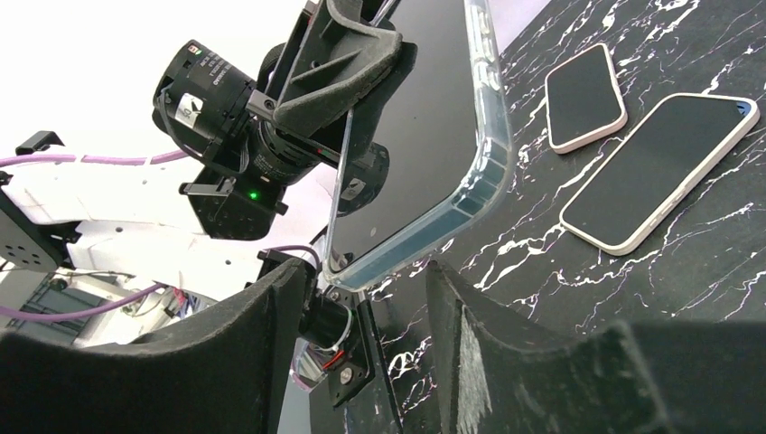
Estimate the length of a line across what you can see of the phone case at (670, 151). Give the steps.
Physical size ≈ 15.4 cm
Edges: (585, 240), (724, 95)
Apparent size = √((724 - 585)² + (240 - 95)²) = 201 px
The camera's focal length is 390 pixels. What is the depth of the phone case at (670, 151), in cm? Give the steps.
Distance = focal length × physical size / apparent size = 390 × 15.4 / 201 = 29.9 cm
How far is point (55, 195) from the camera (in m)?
0.353
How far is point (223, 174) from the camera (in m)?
0.308
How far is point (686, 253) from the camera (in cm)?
27.2
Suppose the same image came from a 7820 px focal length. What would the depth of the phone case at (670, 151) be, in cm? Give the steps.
Distance = focal length × physical size / apparent size = 7820 × 15.4 / 201 = 599.1 cm
